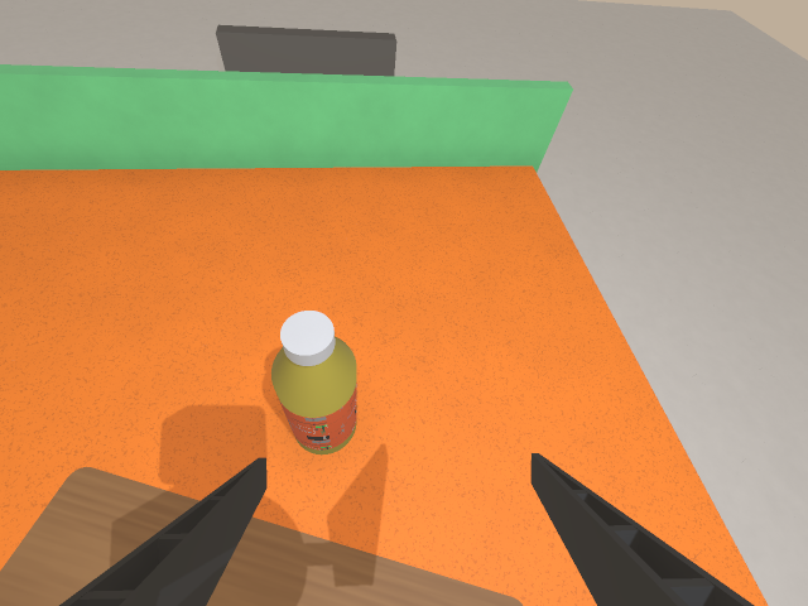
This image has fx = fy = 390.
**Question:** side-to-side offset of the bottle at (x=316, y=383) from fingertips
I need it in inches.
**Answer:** left by 2.0 inches

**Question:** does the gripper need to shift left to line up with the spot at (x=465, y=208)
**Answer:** no

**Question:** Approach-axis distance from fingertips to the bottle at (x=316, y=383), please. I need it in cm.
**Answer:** 10.2 centimeters

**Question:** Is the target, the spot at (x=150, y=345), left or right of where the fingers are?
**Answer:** left

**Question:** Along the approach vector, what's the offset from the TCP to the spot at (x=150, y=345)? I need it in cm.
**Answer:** 24.4 centimeters

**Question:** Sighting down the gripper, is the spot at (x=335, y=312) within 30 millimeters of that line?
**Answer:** no

